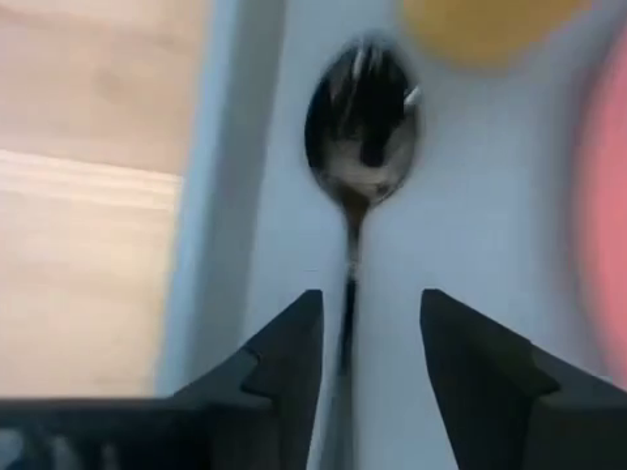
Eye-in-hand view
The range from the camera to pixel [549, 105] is 140 mm.
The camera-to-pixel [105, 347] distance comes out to 144 mm.
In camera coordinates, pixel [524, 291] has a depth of 139 mm.
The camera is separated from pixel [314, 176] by 140 mm.
